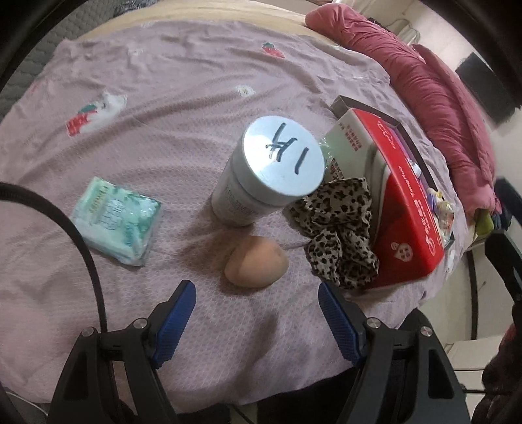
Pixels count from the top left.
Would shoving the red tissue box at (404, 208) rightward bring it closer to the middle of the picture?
no
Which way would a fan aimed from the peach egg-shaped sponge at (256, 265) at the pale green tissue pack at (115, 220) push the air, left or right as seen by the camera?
left
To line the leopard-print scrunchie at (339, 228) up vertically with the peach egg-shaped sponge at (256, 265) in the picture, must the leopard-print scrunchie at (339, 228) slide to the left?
yes
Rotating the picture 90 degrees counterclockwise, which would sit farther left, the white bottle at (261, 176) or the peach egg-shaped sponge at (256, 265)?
the white bottle
